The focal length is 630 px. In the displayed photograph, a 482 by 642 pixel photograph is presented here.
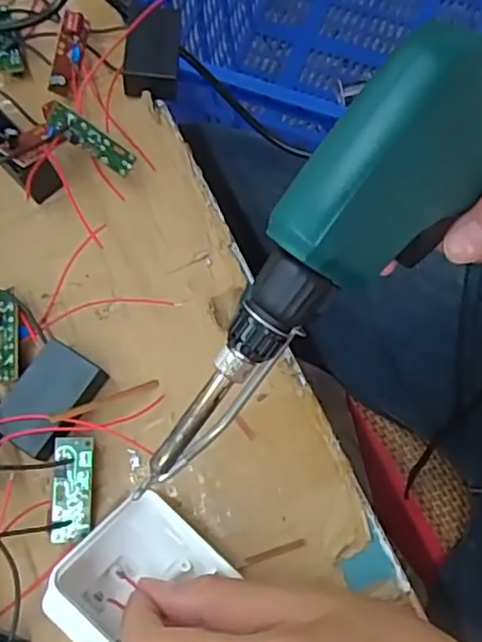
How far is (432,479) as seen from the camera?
20.81 inches

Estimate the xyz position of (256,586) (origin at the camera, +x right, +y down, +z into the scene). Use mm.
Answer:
(6, 100, 233)

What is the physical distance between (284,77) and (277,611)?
1194 mm

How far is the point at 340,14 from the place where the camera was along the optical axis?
128.9cm

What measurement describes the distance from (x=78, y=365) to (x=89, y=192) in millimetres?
100

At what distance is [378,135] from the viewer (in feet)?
0.61

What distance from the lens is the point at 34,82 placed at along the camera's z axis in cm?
35.8

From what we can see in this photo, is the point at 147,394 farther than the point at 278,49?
No

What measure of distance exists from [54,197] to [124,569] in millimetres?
189

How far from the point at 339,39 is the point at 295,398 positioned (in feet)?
3.79

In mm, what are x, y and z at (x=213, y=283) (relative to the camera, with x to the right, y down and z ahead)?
(-14, -19, 314)

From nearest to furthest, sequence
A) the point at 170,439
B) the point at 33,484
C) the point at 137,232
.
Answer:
1. the point at 170,439
2. the point at 33,484
3. the point at 137,232

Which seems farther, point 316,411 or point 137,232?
point 137,232

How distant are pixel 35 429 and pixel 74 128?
145 millimetres

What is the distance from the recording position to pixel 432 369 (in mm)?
476

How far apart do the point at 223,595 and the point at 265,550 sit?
4.3 centimetres

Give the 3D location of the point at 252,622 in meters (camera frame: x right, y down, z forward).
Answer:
(0.004, 0.110, 0.227)

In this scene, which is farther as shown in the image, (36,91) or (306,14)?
(306,14)

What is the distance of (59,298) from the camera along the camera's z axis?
31.7 centimetres

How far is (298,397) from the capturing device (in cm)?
29.6

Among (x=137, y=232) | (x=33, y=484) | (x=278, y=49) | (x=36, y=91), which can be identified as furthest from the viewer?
(x=278, y=49)

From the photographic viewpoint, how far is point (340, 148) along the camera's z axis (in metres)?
0.19

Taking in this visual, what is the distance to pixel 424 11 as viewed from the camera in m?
1.28
